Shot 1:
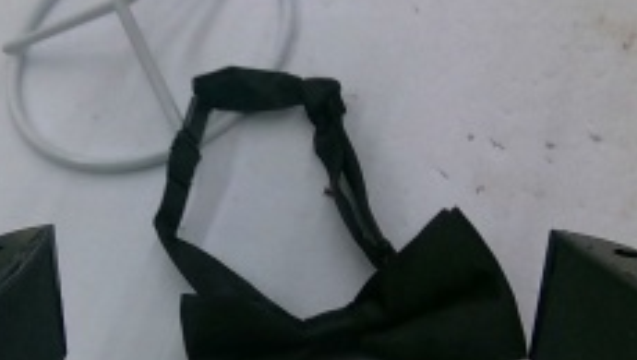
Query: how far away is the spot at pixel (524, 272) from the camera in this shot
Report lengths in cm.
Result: About 19.5 cm
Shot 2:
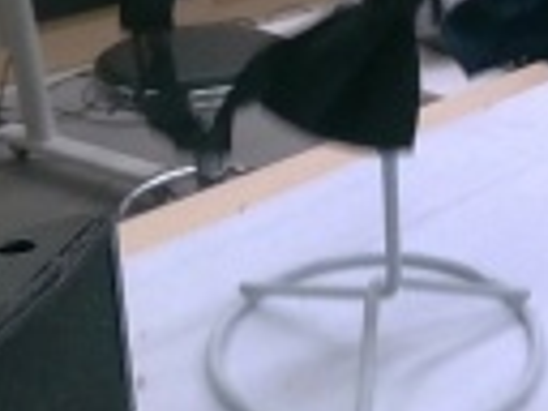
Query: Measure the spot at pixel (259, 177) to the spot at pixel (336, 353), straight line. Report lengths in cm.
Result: About 22.1 cm
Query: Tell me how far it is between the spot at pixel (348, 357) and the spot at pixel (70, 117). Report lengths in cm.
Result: About 214.4 cm
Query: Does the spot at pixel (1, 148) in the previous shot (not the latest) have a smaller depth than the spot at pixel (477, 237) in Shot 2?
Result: Yes
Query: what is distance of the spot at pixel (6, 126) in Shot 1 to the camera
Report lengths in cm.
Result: About 26.1 cm
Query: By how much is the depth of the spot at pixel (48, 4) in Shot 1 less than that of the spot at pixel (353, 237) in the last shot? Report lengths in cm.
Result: 17.7 cm
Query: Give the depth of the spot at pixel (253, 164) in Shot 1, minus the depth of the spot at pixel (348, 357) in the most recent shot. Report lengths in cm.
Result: -15.0 cm
